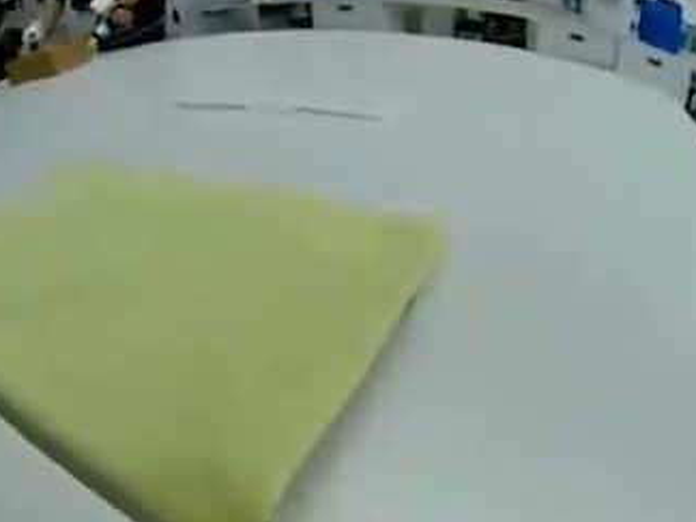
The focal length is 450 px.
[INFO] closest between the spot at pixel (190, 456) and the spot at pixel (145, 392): The spot at pixel (190, 456)
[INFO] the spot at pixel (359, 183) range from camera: 13.5 in
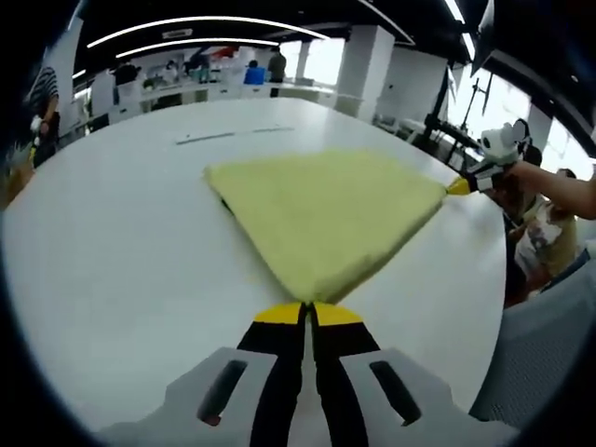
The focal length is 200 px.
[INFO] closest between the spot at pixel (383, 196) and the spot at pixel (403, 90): The spot at pixel (383, 196)
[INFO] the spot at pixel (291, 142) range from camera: 15.2 in
